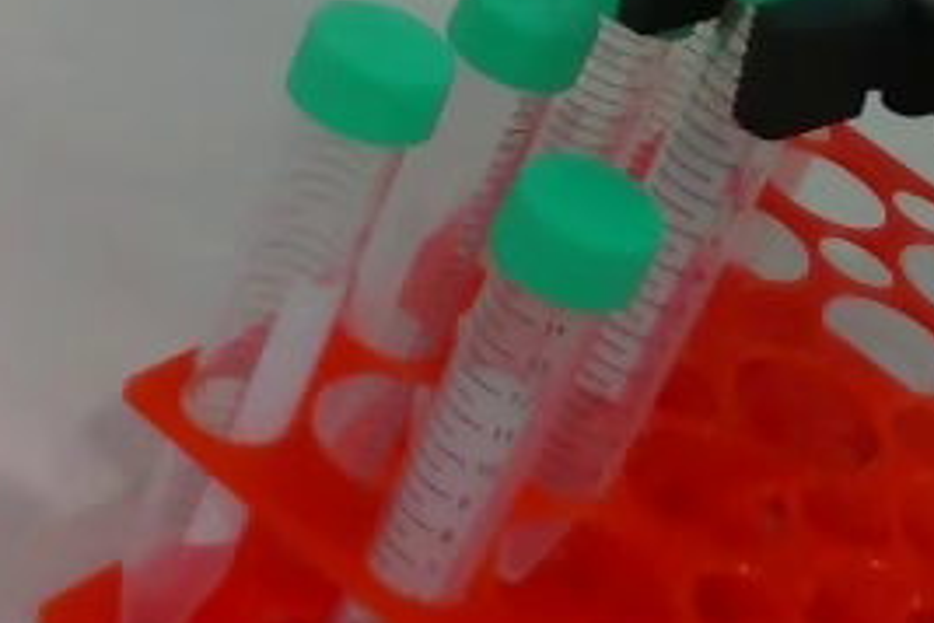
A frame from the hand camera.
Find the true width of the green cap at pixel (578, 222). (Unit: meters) 0.020 meters
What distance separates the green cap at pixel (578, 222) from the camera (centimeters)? 27.3 centimeters
